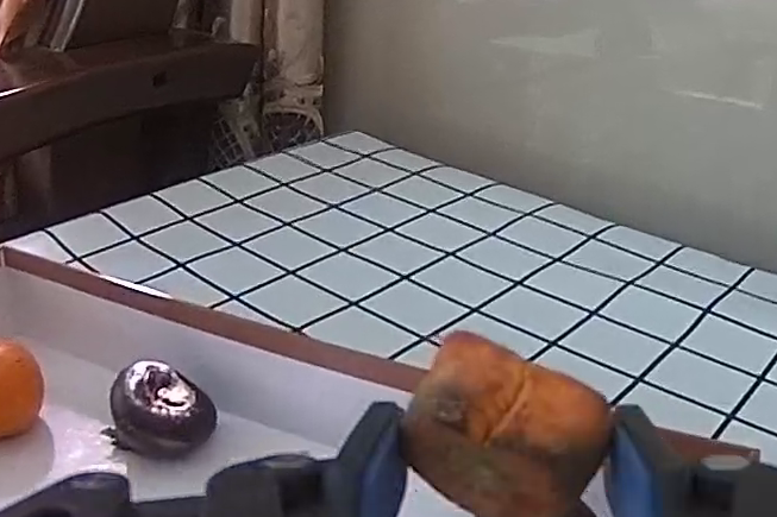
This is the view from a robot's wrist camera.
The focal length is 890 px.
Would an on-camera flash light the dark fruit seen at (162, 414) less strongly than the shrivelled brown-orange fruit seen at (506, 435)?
yes
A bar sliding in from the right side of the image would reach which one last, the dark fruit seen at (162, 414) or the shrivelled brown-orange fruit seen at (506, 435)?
the dark fruit
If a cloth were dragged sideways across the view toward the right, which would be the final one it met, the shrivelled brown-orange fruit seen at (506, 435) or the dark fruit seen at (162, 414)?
the shrivelled brown-orange fruit
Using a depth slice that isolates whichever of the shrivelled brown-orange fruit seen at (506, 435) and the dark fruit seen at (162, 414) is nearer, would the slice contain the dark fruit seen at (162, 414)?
no
